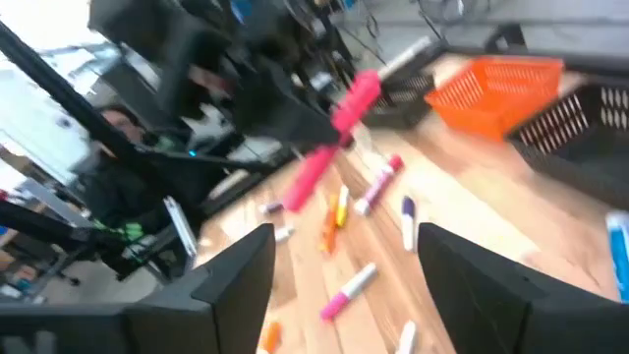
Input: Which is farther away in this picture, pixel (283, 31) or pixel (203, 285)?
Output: pixel (283, 31)
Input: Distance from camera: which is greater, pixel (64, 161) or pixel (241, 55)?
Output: pixel (64, 161)
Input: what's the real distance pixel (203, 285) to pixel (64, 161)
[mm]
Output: 4428 mm
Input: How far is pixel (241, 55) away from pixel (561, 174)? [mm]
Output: 320 mm
